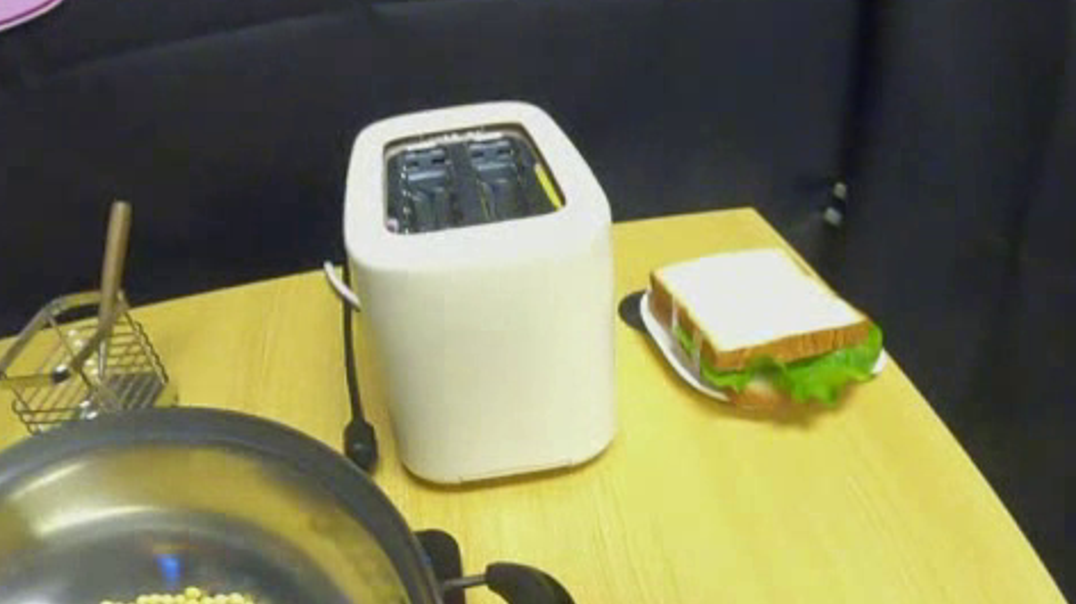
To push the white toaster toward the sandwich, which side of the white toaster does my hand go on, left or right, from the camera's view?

left

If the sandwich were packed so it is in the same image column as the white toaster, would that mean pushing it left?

yes

